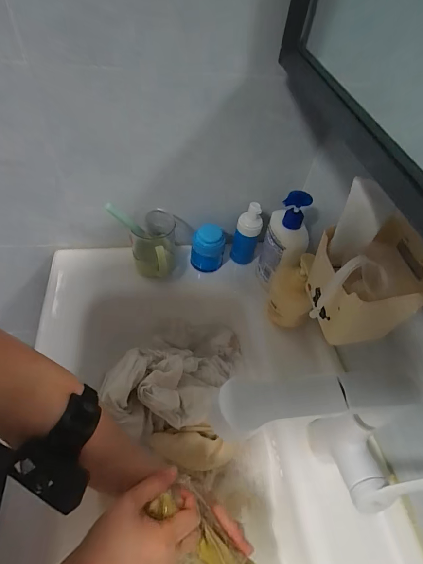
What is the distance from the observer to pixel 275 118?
54.8cm

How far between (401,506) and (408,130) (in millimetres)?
619

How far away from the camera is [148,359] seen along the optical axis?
1.873 feet

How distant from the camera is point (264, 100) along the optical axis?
1.675 feet

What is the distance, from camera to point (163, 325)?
65.1 centimetres

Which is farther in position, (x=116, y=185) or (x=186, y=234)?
(x=186, y=234)

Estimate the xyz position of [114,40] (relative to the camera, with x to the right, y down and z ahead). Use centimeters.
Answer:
(-10.4, -25.9, 33.8)

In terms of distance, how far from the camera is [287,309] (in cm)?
54.5

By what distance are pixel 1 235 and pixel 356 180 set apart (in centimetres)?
61.2

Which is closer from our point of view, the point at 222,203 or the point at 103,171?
the point at 103,171

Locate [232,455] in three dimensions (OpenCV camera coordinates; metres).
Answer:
(0.032, 0.266, 0.483)

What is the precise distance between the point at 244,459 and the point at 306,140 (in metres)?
0.56

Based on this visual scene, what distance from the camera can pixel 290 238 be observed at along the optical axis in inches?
21.07

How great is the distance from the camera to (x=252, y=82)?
480mm

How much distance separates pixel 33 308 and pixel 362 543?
70.8 centimetres

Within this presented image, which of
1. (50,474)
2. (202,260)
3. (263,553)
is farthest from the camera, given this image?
(202,260)

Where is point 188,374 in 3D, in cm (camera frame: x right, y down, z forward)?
(-3.9, 15.9, 54.4)

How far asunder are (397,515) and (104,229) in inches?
25.49

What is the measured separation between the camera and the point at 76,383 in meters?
0.33

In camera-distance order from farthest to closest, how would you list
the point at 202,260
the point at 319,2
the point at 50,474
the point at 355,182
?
the point at 202,260 → the point at 319,2 → the point at 355,182 → the point at 50,474

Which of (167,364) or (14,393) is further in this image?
(167,364)

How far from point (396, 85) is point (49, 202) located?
0.64 metres

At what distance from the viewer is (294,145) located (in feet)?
1.96
